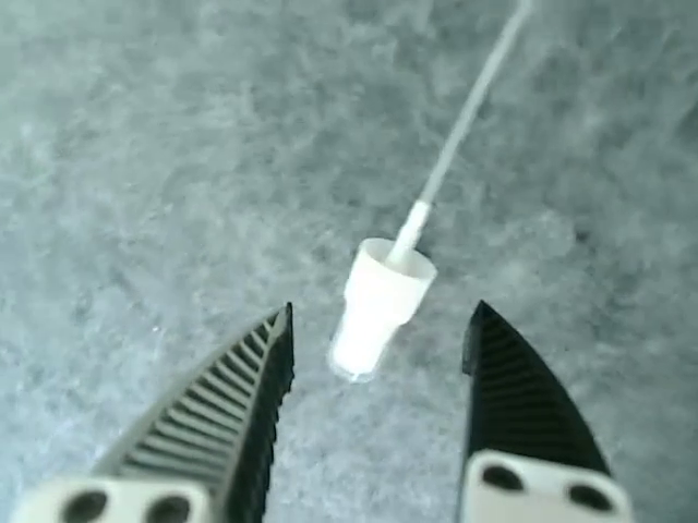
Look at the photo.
Who's farther from the camera here, the surface at (82,432) or the surface at (492,112)?
A) the surface at (82,432) B) the surface at (492,112)
Answer:
A) the surface at (82,432)
